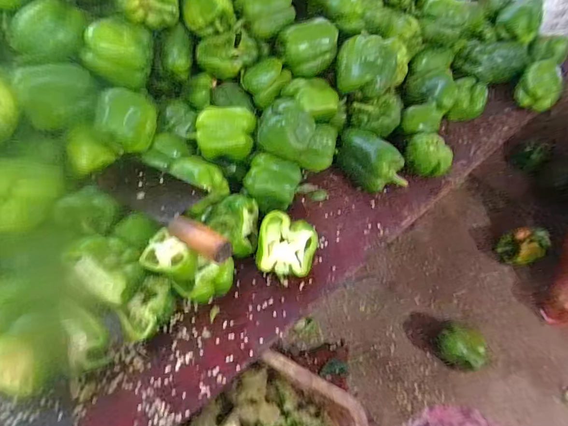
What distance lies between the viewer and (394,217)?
2.083 feet

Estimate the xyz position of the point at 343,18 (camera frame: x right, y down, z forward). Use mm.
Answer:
(107, -351, 654)

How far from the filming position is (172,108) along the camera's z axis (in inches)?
24.60

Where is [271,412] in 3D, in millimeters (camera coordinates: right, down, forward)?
(-17, 281, 513)

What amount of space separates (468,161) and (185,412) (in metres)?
0.683

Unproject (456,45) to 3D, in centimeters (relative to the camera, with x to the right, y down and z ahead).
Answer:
(40.4, -39.4, 85.2)

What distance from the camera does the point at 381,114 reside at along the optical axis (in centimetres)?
66.7

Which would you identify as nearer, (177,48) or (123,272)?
(123,272)

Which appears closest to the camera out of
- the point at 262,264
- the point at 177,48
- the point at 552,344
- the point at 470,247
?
the point at 262,264

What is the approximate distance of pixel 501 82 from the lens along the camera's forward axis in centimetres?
91.1

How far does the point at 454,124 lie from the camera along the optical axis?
2.593ft

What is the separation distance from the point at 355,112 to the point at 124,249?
1.546 feet

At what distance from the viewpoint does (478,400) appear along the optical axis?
73.6 centimetres

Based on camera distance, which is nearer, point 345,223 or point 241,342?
point 241,342

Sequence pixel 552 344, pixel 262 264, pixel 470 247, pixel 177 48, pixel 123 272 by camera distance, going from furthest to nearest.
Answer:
pixel 470 247 → pixel 552 344 → pixel 177 48 → pixel 262 264 → pixel 123 272

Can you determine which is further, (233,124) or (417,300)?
(417,300)

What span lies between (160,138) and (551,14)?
1.164m

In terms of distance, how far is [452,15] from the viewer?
754 millimetres

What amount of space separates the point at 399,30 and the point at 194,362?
711 mm

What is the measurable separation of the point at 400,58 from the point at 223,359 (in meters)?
0.617

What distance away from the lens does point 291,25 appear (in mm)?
646

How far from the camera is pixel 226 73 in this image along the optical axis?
25.63 inches

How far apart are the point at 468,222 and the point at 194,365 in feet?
2.917
